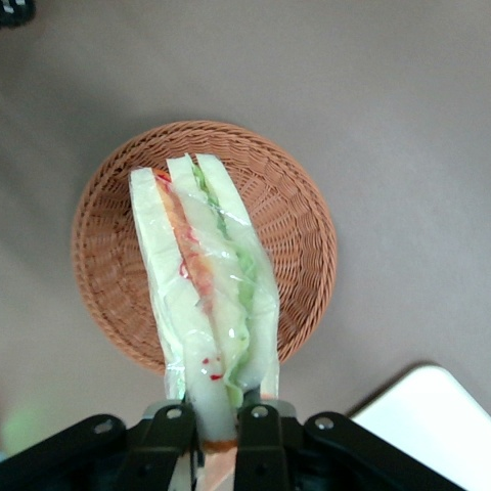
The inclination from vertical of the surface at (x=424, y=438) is 89°.
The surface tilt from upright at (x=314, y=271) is 28°.
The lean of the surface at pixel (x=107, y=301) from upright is 27°.
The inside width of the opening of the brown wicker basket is 26.7 centimeters.
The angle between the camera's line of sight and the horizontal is 77°.
